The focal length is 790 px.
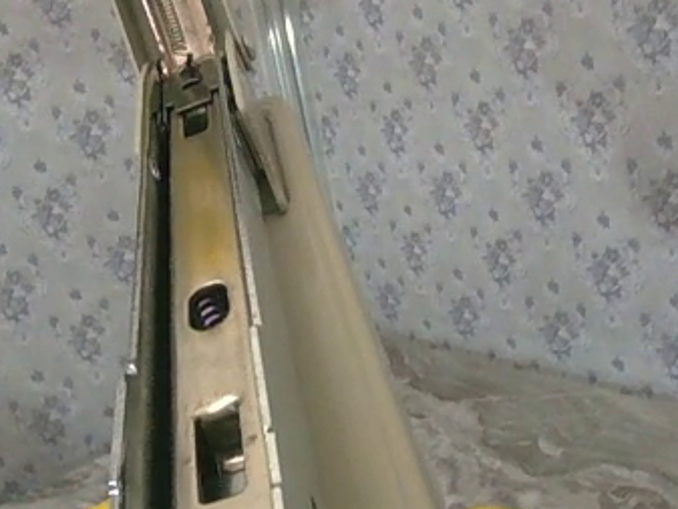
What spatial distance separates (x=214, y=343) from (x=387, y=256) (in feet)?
2.644

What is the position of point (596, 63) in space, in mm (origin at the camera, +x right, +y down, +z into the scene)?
(202, -150, 621)

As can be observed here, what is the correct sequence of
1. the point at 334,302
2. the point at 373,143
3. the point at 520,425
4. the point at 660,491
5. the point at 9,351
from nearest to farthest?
the point at 334,302 → the point at 660,491 → the point at 520,425 → the point at 9,351 → the point at 373,143

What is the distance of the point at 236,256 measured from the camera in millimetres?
90

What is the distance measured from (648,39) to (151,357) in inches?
23.00

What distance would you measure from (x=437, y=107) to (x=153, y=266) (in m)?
0.697

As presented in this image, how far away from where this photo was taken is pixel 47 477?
2.523 ft

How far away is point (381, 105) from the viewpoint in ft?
2.700

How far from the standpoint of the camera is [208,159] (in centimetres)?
10.7

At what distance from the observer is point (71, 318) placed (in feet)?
2.533

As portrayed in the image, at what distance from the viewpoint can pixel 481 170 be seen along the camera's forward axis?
0.744 meters

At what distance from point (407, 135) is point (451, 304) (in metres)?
0.182

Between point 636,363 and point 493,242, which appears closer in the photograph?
point 636,363

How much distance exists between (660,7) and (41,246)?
1.883ft

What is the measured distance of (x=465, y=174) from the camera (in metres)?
0.759

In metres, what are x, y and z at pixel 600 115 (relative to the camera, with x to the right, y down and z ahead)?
(0.208, -0.111, 0.631)

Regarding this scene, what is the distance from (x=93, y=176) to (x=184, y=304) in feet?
2.393

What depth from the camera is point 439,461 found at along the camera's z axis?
0.618 meters

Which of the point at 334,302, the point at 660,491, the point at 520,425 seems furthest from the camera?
the point at 520,425

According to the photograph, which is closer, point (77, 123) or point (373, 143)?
point (77, 123)

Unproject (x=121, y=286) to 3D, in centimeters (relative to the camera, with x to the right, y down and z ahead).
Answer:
(-22.4, 3.3, 80.4)

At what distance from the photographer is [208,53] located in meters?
0.125
